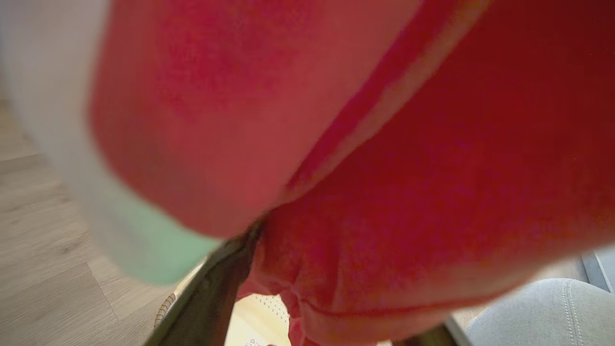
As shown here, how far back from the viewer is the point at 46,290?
0.46 m

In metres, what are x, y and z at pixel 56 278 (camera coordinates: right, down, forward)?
(-0.526, 0.222, 0.479)

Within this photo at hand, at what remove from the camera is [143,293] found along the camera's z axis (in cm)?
50.3

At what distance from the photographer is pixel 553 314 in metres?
0.33

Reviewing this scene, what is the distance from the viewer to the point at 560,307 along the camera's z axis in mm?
332

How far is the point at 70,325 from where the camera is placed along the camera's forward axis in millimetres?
421

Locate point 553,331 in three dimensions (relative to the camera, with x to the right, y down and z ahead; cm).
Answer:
(33.5, 21.5, 30.3)

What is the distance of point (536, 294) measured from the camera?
0.38 metres

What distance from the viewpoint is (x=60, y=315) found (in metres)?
0.43

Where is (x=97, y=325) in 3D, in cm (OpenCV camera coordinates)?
(-39.6, 29.0, 43.5)

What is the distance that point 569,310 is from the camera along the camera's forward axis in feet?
1.05

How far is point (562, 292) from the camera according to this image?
0.35 meters
